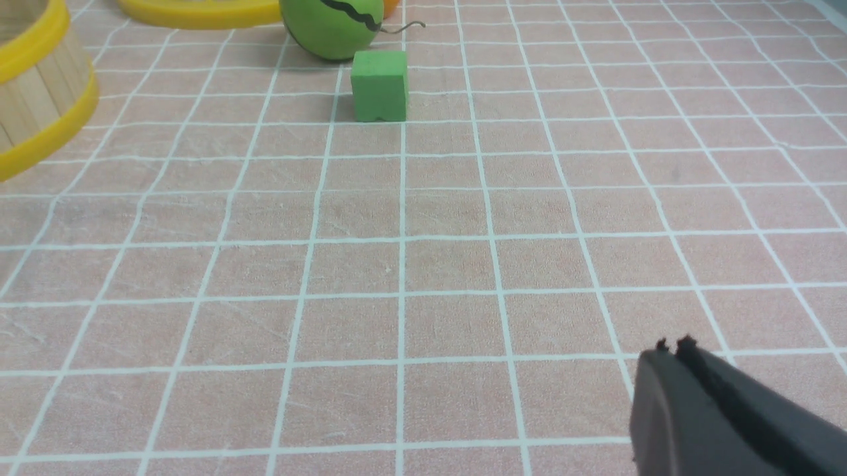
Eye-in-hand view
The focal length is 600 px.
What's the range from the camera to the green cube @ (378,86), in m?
0.387
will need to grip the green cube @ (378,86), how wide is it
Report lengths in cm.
3.6
